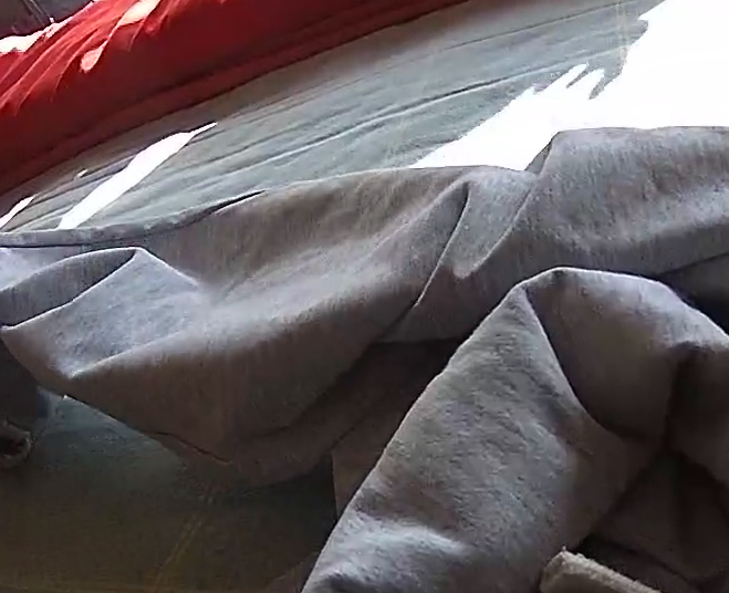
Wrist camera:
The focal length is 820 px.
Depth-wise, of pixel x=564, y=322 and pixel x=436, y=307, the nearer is pixel x=564, y=322.
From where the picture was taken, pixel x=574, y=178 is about 0.22m away.
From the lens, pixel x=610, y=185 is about 0.22m away.
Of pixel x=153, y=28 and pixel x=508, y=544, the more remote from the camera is pixel x=153, y=28.
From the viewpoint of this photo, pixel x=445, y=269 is 0.22m away.
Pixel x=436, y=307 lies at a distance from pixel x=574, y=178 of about 0.05m.
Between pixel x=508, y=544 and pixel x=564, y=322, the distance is 0.06m.
